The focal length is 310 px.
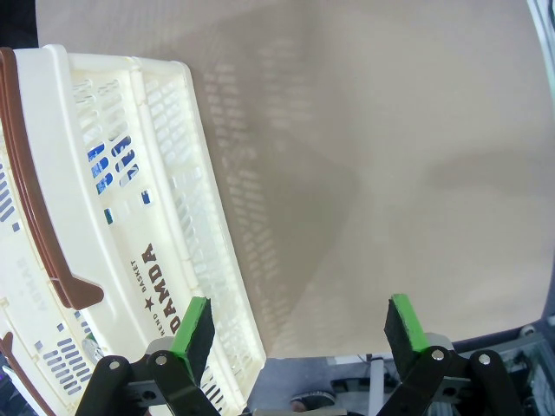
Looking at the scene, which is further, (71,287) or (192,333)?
(71,287)

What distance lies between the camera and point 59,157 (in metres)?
0.140

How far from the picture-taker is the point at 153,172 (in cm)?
22.6

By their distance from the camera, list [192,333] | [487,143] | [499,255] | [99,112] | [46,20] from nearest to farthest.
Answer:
[192,333], [99,112], [487,143], [499,255], [46,20]

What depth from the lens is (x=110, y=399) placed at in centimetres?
7.0

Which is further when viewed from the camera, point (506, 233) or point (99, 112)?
point (506, 233)

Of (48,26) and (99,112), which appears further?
(48,26)

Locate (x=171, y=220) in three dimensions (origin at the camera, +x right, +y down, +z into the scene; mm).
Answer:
(-83, 6, 240)

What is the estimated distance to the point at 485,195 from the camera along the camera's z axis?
0.834ft

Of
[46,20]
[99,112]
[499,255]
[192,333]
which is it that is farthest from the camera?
[46,20]

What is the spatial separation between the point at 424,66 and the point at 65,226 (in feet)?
0.956

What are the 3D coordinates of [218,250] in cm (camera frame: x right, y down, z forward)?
(-5.9, 3.8, 31.4)

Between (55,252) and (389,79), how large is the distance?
0.908 ft

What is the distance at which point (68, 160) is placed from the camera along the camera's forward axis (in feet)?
0.479

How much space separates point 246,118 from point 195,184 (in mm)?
79

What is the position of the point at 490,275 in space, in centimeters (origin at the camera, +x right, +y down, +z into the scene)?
(22.7, 6.5, 27.6)

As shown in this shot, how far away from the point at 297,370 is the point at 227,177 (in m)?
1.539

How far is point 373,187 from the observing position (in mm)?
282

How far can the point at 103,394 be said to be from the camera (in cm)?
7.1

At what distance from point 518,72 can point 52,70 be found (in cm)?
36.0

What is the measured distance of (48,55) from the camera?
12.7 centimetres

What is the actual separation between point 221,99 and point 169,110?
0.057m

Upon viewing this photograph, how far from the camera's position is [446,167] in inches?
10.12
